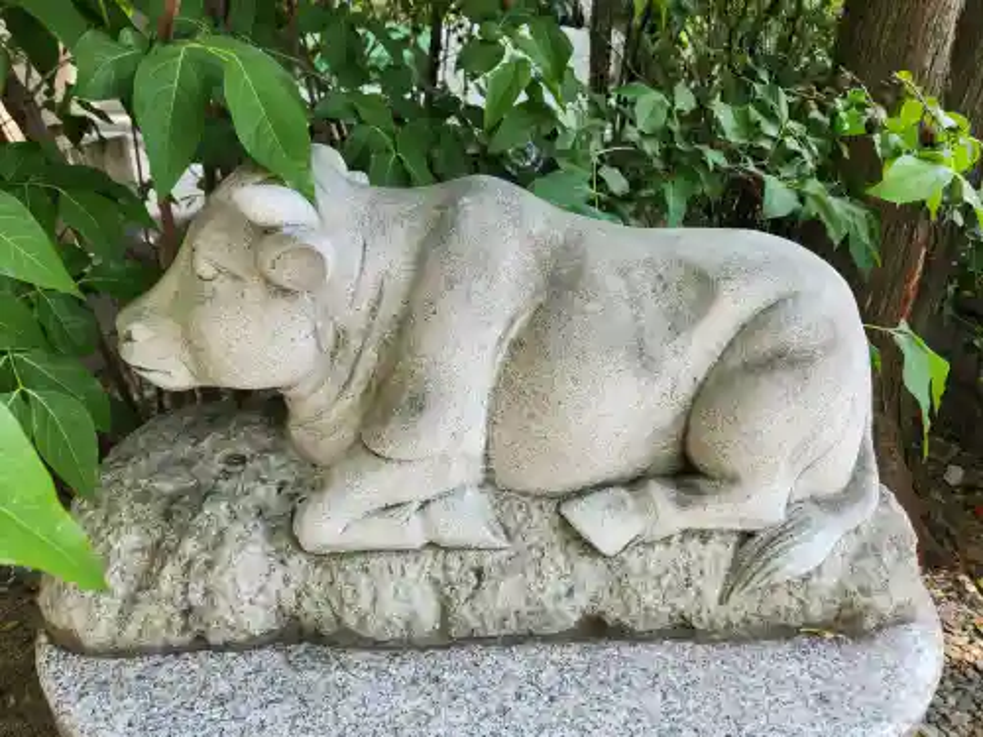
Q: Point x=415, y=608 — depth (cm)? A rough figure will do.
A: around 173 centimetres
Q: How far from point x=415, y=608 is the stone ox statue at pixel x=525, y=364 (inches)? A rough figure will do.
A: around 12 inches
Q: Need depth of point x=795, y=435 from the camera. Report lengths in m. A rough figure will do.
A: around 1.69 metres
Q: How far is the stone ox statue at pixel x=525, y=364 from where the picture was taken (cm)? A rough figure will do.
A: around 169 centimetres
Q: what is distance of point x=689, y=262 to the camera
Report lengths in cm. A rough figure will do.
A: around 172 centimetres
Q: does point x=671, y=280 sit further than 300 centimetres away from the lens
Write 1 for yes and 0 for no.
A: 0
